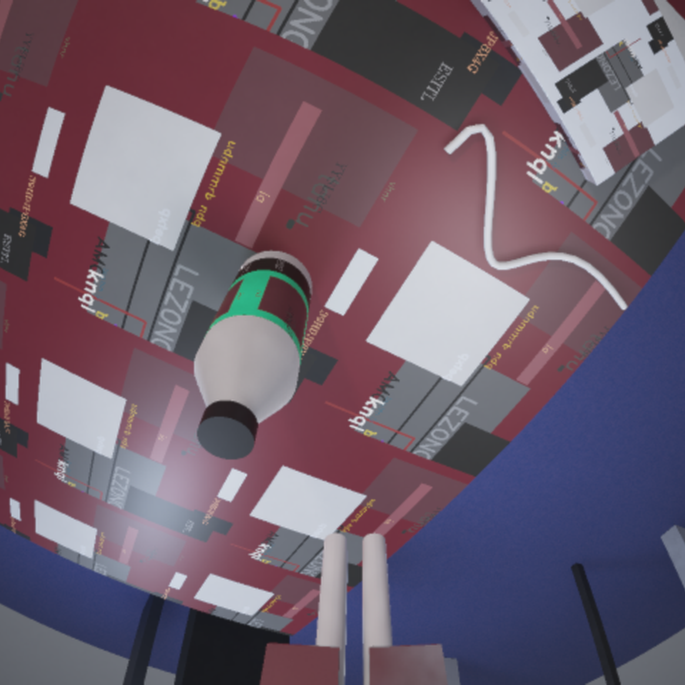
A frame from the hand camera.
lateral gap from the gripper to pixel (552, 250): Right by 16 centimetres
fingertips → the bottle located at (251, 351): 14 centimetres
the box located at (600, 73) left-right offset relative to the gripper: Right by 17 centimetres
vertical TCP jog to the box located at (600, 73) in wrist frame: Up by 21 centimetres
gripper-frame offset to pixel (87, 50): Left by 20 centimetres / up by 23 centimetres / forward by 22 centimetres
pixel (377, 503) left/right from fingers: Right by 3 centimetres
end effector approach distance the box located at (600, 73): 20 centimetres
